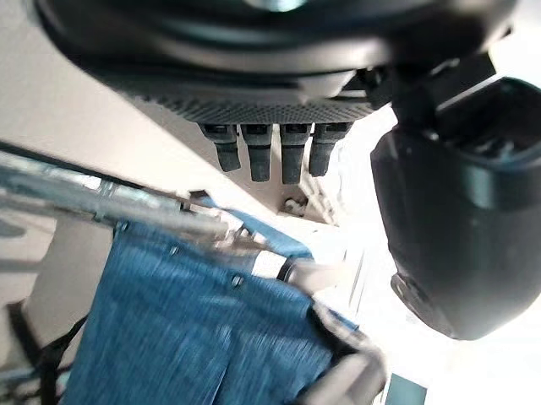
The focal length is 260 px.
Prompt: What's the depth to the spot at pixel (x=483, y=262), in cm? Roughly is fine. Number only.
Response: 6

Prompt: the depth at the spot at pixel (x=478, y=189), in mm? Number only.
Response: 52

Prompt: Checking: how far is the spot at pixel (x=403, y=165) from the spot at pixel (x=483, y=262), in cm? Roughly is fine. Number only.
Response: 3

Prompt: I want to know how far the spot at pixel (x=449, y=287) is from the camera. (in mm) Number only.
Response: 71

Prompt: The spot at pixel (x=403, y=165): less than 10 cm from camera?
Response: yes

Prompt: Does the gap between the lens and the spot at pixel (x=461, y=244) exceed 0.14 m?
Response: no

